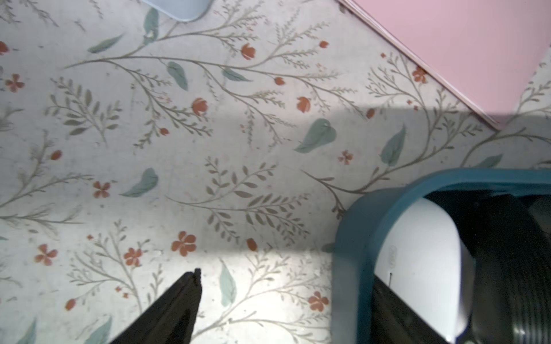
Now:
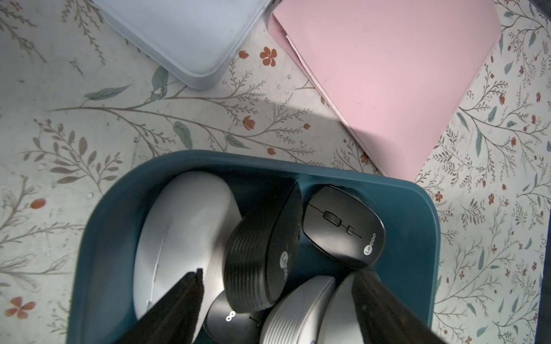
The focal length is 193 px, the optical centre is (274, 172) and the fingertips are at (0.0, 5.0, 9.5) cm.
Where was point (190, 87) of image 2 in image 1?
[182, 22]
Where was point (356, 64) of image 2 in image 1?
out of view
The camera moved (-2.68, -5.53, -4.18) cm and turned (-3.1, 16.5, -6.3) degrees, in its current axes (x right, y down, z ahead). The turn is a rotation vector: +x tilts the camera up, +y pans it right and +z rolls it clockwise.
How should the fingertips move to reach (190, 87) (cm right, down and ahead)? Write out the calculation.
Match in image 1: (182, 22)
Lens distortion: small
With the camera's turn undone = (182, 22) rotated by (3.1, -16.5, 6.3) degrees = (117, -45)
Shift in y = -45 - 87 = -132 px
Pixels from centre = -45 - 172 = -217 px
Depth = (focal length * move down - pixels from centre * move ahead) / shift = (193 * (-5.53) - (-217) * (-4.18)) / (-132) = (-1067.29 - 907.06) / (-132) = -1974.35 / (-132) = 15.0 cm
Right of the camera ≈ -6.5 cm
Down from the camera ≈ -6.1 cm
From the fingertips = (right, down, depth) - fingertips = (-6.5, -6.1, 15.0) - (0.0, 5.0, 9.5) = (-6.5, -11.1, 5.5) cm
If I closed now, would that point be between the fingertips? no
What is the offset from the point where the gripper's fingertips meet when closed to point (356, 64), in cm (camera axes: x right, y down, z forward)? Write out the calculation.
Match in image 1: out of view, so can't triangulate
Estimated depth ≈ 19.3 cm
Right of the camera ≈ 8.2 cm
Down from the camera ≈ -10.1 cm
From the fingertips = (right, down, depth) - fingertips = (8.2, -10.1, 19.3) - (0.0, 5.0, 9.5) = (8.2, -15.1, 9.8) cm
If I closed now, would that point be between the fingertips? no
